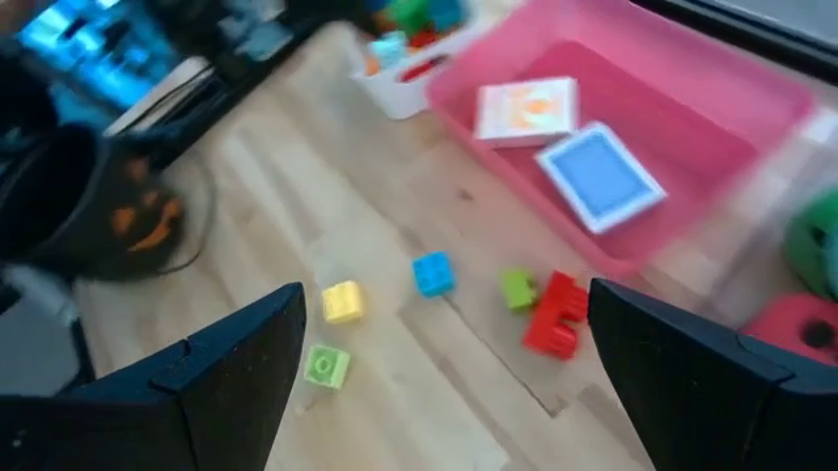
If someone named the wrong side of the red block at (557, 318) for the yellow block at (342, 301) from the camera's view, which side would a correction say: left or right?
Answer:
left
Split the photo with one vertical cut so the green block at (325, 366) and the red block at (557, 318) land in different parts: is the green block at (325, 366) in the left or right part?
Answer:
left
